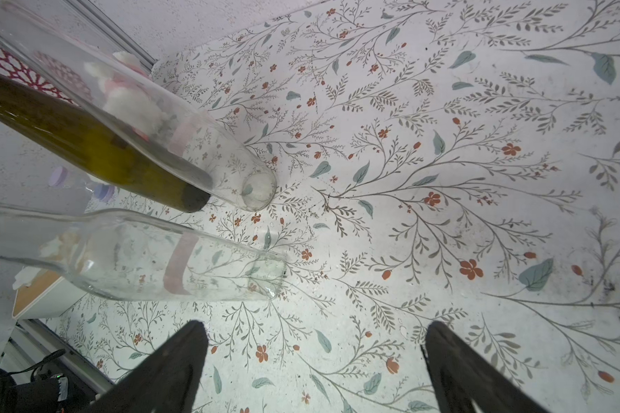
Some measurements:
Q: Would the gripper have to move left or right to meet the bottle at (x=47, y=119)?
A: Left.
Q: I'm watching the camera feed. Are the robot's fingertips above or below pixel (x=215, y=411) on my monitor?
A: Above.
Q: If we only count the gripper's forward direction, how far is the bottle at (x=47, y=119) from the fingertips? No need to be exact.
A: 0.20 metres.
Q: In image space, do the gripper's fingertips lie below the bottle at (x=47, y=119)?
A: Yes.
